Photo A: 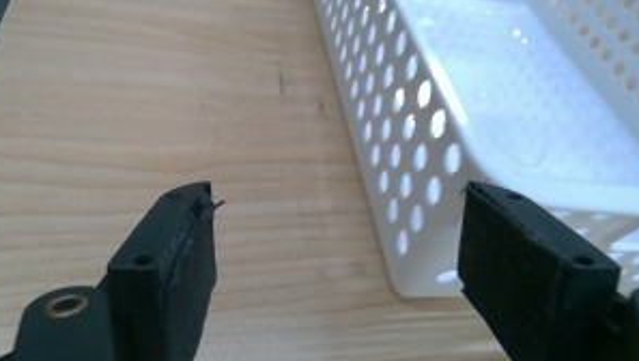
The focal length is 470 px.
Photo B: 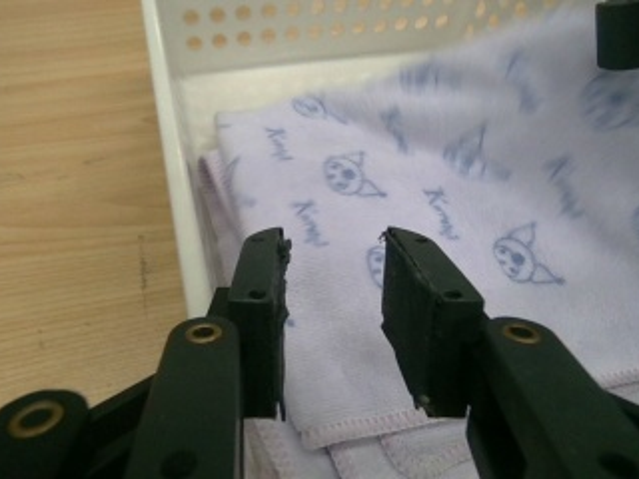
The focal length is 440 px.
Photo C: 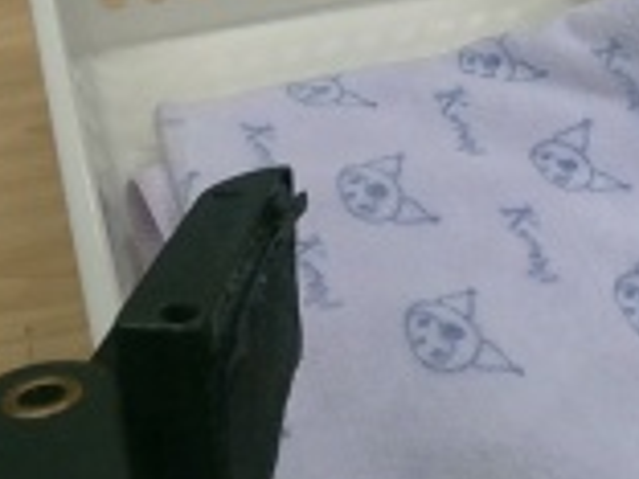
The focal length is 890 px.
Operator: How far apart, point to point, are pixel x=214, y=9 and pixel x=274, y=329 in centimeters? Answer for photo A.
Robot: About 21.4 cm
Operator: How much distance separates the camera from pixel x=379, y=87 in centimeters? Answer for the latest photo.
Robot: About 28.3 cm
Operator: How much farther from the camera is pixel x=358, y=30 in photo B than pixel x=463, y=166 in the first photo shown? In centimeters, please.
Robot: 15.2 cm
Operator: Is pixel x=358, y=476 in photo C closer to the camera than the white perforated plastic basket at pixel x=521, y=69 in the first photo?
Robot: Yes
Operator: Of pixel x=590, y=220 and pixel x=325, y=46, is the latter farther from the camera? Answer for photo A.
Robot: Yes
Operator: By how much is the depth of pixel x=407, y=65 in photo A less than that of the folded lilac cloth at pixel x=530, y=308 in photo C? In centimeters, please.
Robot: 4.0 cm
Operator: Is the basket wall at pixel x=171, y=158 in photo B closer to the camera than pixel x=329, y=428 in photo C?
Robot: Yes
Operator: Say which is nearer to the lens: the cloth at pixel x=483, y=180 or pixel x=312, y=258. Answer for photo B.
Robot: Pixel x=312, y=258
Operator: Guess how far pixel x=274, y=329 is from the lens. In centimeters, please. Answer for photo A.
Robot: About 16.7 cm
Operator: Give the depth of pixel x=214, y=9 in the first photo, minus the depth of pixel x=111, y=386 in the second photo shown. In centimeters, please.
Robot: 13.2 cm
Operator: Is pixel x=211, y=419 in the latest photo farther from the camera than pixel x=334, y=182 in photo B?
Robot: No
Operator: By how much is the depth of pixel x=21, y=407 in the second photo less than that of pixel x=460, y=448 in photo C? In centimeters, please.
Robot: 14.1 cm
